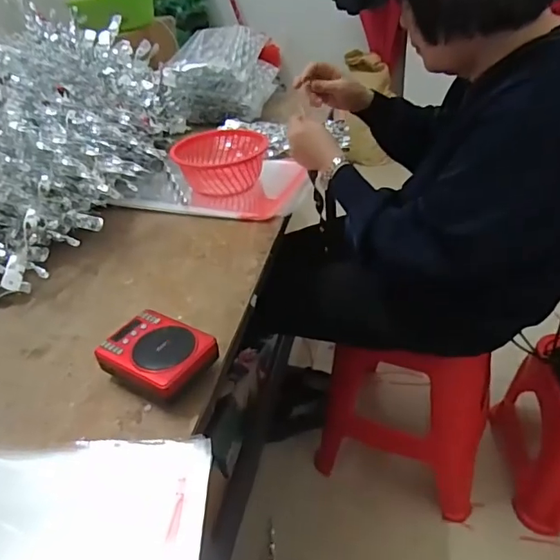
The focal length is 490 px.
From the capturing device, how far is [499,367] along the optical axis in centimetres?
125.6

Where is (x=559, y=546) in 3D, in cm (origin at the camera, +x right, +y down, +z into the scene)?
(61.1, 58.4, 108.1)

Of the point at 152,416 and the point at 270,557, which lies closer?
the point at 152,416

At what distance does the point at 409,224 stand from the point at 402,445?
1.923ft

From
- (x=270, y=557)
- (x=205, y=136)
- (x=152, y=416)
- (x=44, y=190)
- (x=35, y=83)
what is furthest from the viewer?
(x=270, y=557)

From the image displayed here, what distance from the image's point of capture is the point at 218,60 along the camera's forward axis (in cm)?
124.6

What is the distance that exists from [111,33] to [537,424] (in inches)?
54.16

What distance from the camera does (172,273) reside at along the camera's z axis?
0.758m

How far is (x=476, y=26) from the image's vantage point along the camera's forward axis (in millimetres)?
656

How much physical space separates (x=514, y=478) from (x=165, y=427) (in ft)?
3.301

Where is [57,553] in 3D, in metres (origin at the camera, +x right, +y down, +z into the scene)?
(-0.189, 0.233, 0.420)

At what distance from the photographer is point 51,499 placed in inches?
17.45

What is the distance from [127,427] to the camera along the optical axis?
0.530 m

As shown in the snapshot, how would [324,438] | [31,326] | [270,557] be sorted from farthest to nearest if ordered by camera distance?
[324,438]
[270,557]
[31,326]

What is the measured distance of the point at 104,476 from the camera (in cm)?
45.5

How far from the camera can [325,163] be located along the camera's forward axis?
848mm

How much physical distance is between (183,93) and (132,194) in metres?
0.400

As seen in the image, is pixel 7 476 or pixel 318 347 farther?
pixel 318 347

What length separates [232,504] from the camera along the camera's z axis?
1.071 meters

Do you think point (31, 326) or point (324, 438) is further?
point (324, 438)

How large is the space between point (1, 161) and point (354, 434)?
0.914 m

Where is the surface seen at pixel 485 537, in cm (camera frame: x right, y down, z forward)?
(45.2, 56.7, 108.5)

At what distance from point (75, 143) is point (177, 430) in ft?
1.740
